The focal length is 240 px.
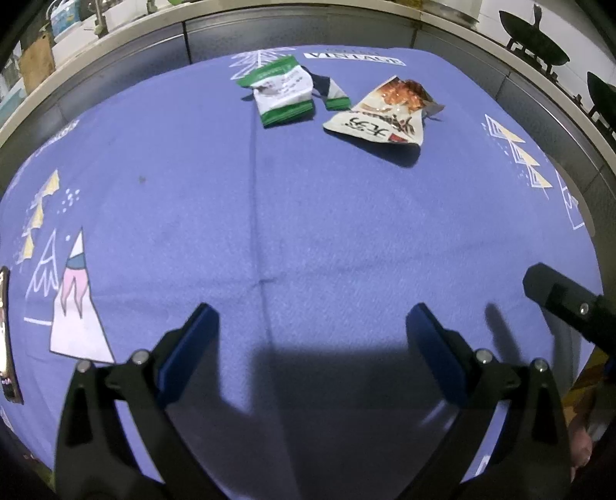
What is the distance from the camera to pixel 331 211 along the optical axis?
0.141 metres

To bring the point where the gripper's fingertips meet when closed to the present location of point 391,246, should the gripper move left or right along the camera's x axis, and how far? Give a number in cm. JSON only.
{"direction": "right", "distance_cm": 4.7}

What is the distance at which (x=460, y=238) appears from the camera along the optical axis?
0.457 feet

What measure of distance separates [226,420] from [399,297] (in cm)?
11.0

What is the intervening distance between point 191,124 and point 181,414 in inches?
8.90

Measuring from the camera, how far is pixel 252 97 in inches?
7.94

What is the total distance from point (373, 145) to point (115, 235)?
0.678ft

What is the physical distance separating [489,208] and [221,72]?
0.351m

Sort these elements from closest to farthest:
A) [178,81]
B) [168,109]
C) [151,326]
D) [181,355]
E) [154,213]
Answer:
[181,355]
[151,326]
[154,213]
[168,109]
[178,81]

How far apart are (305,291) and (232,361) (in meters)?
0.051

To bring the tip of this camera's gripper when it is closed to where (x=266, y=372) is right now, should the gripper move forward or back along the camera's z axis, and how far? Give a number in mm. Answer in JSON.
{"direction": "back", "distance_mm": 33}

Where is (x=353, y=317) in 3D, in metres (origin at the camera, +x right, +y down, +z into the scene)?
(0.021, 0.037, 0.113)

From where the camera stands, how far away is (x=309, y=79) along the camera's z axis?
174mm

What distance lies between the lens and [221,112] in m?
0.189

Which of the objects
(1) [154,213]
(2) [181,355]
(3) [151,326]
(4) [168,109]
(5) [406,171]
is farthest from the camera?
(4) [168,109]

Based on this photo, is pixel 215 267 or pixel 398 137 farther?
pixel 398 137

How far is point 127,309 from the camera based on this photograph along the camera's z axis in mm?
103

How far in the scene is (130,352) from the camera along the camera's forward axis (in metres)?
0.092

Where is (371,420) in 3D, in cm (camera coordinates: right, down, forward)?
(2.9, 8.6, 8.8)

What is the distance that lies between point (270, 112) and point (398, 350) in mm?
189

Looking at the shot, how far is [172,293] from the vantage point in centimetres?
11.2

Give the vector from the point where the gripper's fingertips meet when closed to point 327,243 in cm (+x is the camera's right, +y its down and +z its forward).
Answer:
(0.9, -3.5, 0.1)

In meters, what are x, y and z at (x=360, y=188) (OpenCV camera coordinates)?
(0.033, -0.036, 0.151)

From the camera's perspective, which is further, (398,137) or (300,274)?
(398,137)

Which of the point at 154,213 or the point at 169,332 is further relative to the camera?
the point at 154,213

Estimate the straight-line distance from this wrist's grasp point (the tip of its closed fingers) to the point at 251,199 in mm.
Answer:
73

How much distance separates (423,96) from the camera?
0.188 m
